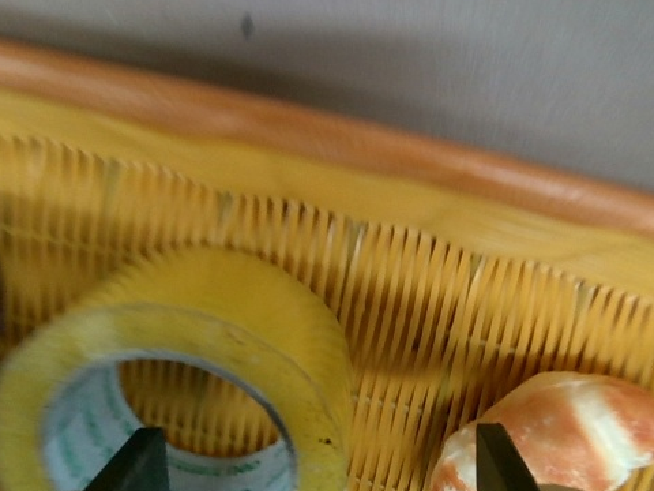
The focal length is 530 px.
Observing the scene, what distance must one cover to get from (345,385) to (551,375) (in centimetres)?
6.8

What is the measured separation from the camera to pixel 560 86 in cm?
16.4

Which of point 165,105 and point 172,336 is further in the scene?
point 172,336

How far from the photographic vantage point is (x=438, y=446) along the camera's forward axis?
20.3cm

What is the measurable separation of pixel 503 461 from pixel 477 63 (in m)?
0.117

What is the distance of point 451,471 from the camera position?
0.565ft

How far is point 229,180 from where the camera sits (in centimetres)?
16.1

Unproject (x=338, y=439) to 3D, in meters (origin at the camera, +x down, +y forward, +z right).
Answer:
(0.054, 0.148, 0.003)

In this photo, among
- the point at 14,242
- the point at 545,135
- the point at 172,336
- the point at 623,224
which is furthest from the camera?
the point at 14,242

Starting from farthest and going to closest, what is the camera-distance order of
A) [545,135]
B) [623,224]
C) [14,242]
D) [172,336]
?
[14,242] > [545,135] > [172,336] > [623,224]

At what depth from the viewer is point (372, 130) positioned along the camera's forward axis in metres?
0.107

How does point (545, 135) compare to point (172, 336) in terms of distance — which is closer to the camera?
point (172, 336)

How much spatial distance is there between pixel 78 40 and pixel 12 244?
0.247ft

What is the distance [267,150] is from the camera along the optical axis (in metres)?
0.112

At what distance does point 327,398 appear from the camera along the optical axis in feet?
0.485

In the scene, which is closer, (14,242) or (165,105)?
(165,105)

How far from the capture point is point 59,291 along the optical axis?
197 mm

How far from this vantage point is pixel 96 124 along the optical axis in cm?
12.5

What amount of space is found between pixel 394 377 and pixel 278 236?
68 mm

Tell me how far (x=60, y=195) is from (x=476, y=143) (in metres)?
0.142

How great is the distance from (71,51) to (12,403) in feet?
0.363

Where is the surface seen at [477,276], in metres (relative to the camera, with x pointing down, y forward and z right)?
(0.011, 0.179, 0.052)

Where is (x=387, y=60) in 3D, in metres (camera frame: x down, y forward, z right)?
(-0.059, 0.167, 0.019)
